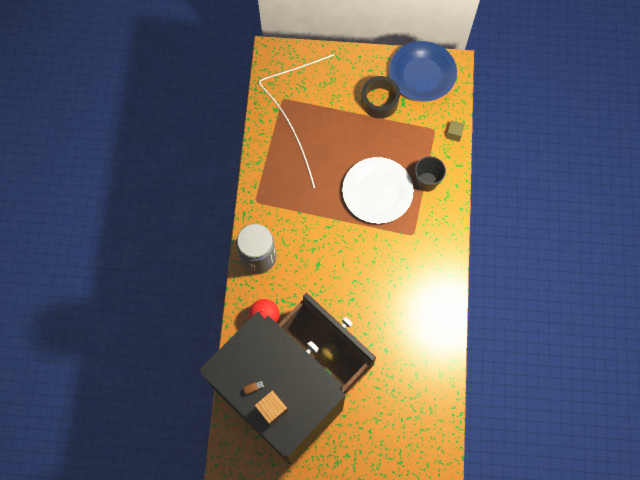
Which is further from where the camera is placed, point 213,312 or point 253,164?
point 213,312

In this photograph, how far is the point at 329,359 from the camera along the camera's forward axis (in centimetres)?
199.0

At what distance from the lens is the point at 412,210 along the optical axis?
215.2 centimetres

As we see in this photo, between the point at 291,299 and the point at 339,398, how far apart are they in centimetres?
39.5

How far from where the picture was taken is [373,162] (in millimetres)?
2177

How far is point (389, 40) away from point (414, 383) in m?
1.074

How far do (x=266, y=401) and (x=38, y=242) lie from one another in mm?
1414

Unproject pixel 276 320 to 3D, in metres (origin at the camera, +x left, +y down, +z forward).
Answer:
(0.102, 0.189, 2.021)

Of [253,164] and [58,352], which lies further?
[58,352]

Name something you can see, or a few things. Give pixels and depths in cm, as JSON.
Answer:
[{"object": "ball", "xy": [329, 352], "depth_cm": 198.4}]

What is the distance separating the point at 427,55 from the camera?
7.478ft

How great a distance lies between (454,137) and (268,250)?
581 mm

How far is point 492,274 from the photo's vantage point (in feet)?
9.111

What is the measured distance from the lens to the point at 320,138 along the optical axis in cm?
221.4

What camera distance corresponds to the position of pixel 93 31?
120.37 inches

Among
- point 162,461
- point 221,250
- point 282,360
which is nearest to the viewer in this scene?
point 282,360

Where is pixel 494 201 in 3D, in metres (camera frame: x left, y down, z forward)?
(-0.577, -0.127, 2.854)

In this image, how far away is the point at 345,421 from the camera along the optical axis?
199.3 cm
